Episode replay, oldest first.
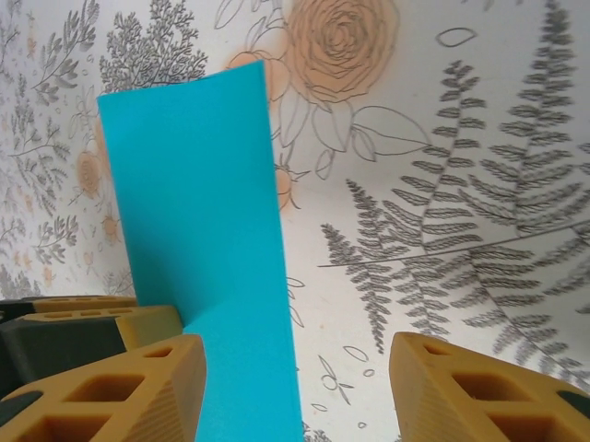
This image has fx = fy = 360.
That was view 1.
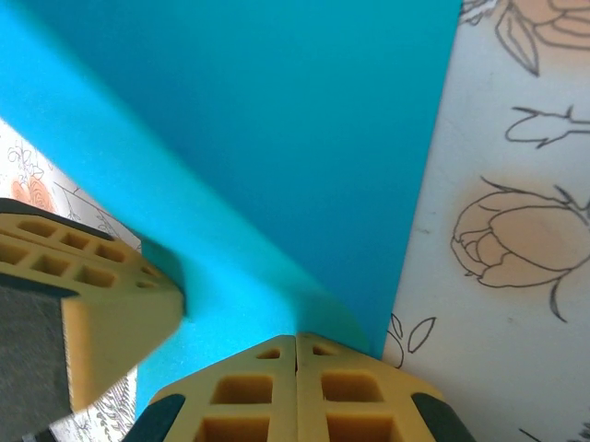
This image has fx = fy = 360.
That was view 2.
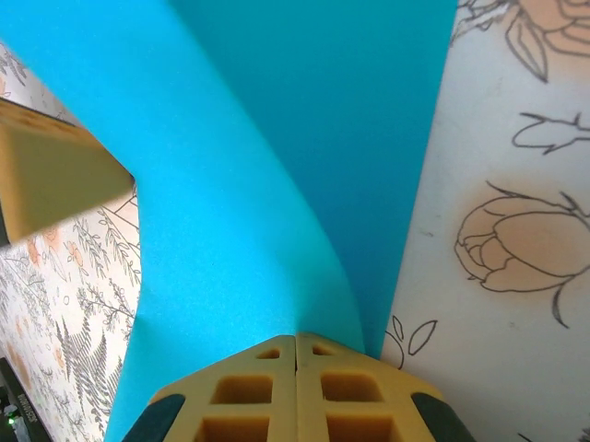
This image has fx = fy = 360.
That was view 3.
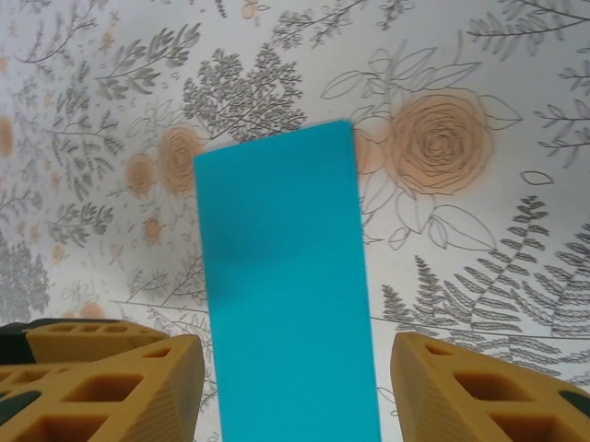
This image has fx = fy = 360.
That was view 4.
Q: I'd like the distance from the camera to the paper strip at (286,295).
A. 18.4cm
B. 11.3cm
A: A. 18.4cm
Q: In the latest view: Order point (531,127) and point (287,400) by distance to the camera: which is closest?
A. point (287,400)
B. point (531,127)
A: B. point (531,127)
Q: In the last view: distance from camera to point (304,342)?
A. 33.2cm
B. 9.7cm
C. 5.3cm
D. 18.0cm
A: D. 18.0cm
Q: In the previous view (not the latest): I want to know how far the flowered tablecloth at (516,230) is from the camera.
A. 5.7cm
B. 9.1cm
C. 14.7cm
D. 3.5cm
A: A. 5.7cm
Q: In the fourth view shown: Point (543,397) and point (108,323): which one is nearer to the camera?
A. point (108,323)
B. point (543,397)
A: B. point (543,397)
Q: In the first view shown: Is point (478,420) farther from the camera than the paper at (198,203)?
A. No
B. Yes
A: A. No
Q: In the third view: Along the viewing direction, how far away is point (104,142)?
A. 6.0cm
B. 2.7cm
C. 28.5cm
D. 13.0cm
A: D. 13.0cm
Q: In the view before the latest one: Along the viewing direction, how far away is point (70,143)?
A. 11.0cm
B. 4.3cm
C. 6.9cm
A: A. 11.0cm
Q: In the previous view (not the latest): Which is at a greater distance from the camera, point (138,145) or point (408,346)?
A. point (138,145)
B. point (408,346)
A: A. point (138,145)
